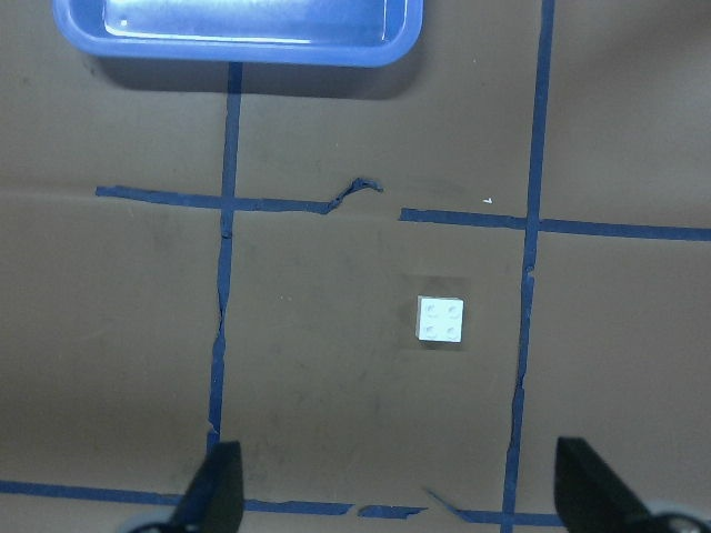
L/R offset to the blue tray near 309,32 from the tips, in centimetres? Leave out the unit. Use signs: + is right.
-5.0

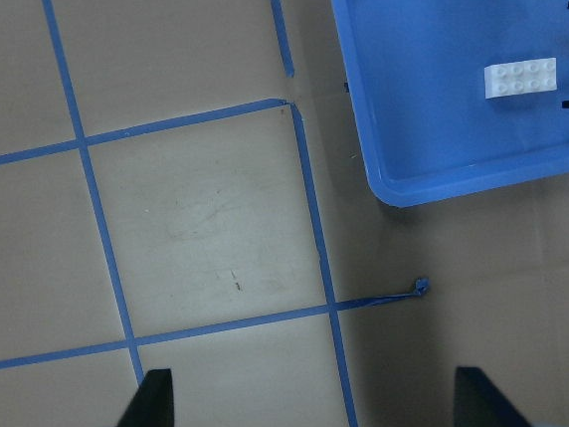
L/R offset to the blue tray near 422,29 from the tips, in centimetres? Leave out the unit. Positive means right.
13.3

